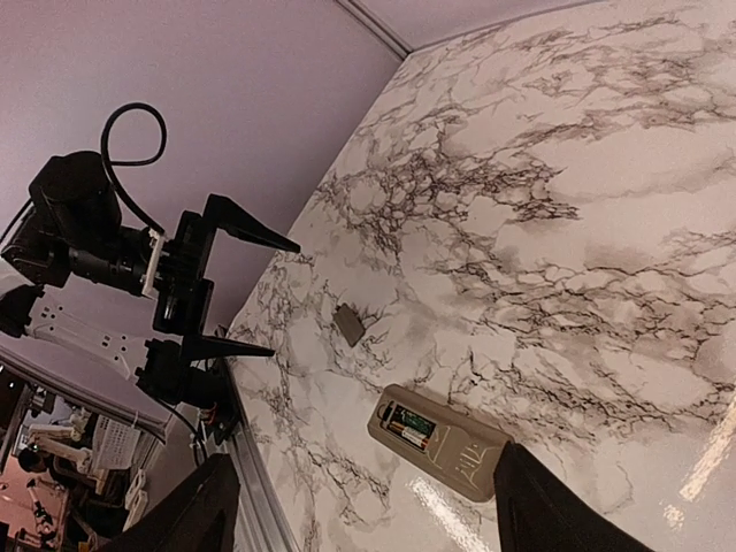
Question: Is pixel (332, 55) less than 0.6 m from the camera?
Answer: no

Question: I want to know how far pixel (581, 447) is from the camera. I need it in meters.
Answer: 0.193 m

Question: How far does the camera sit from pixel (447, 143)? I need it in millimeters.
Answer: 465 mm

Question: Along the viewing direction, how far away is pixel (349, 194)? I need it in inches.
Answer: 24.1 in

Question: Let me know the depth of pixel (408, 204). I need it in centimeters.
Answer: 46.7 cm

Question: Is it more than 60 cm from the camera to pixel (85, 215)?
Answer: no

